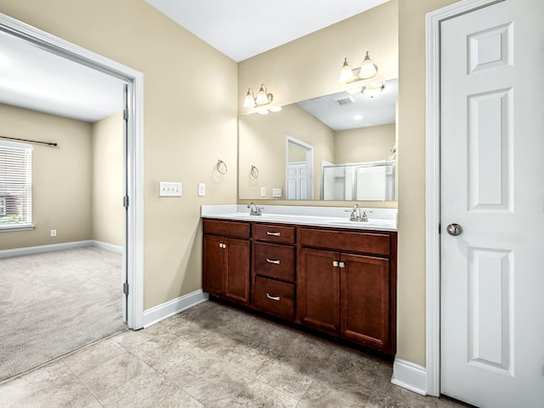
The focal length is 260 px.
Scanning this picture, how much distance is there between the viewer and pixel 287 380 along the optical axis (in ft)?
4.98

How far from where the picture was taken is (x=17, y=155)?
4.55 meters

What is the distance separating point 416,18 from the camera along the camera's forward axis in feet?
4.75

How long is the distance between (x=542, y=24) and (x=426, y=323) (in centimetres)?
152

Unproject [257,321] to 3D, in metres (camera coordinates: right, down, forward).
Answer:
(-0.13, 1.01, 2.25)

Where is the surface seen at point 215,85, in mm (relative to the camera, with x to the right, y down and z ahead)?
(-592, -1250, 2773)

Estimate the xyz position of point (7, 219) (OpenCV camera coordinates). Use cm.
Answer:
(-452, 27, 450)

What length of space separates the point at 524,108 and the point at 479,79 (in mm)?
240

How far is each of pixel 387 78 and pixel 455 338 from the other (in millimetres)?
1865

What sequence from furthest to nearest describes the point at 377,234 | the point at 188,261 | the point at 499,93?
the point at 188,261 → the point at 377,234 → the point at 499,93

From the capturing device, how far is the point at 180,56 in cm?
241

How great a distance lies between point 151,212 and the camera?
2185 millimetres

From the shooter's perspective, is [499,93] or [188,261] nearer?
[499,93]

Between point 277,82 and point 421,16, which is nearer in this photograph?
point 421,16

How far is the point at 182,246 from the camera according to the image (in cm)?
245

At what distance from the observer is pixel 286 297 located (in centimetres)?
204

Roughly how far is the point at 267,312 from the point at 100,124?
5258 mm

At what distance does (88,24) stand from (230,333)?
7.98ft

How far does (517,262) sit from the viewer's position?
48.1 inches

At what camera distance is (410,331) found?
1.48m

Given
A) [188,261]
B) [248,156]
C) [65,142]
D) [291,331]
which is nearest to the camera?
[291,331]

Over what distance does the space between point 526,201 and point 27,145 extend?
21.3ft

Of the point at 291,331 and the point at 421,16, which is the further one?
the point at 291,331
